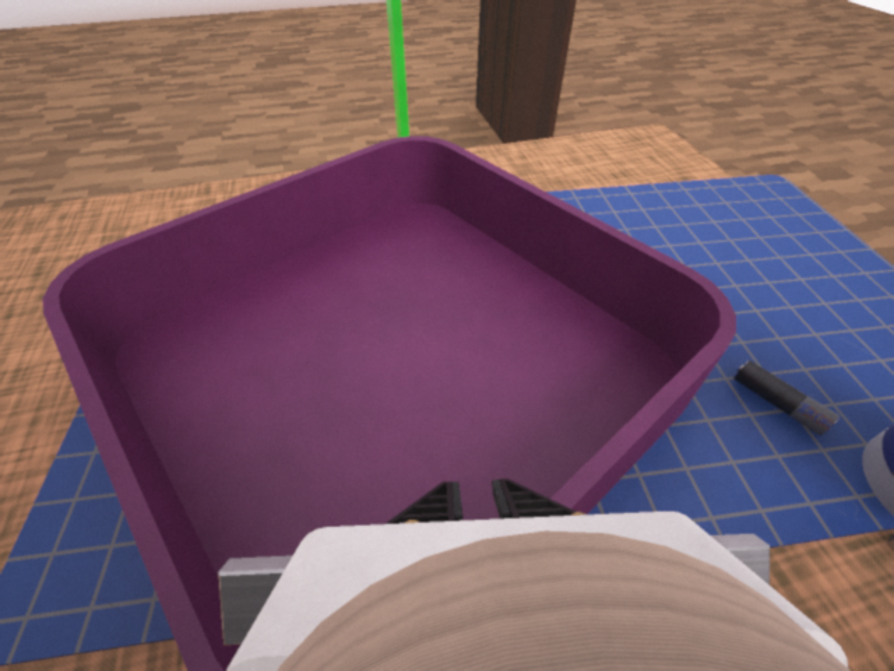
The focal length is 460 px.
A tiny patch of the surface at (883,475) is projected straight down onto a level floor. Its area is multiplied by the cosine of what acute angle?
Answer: approximately 90°
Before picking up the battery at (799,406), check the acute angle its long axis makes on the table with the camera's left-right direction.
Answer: approximately 51°
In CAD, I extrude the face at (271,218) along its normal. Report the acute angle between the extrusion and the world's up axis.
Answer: approximately 90°
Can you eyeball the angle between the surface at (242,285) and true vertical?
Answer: approximately 88°
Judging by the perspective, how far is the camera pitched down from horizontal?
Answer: approximately 48°
